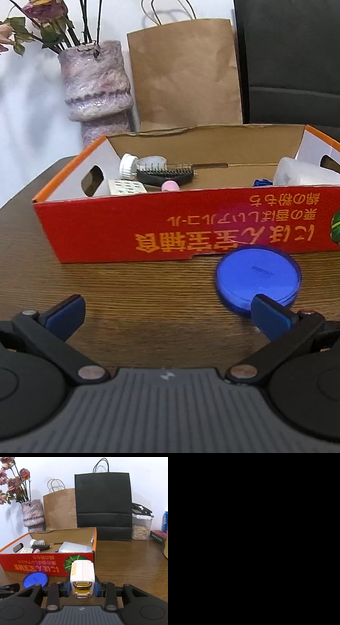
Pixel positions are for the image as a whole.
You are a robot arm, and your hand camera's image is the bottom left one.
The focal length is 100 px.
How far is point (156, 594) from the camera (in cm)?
15.9
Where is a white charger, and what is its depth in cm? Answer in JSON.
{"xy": [82, 575], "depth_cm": 12.1}
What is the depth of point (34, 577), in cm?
22.2
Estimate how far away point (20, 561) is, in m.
0.238
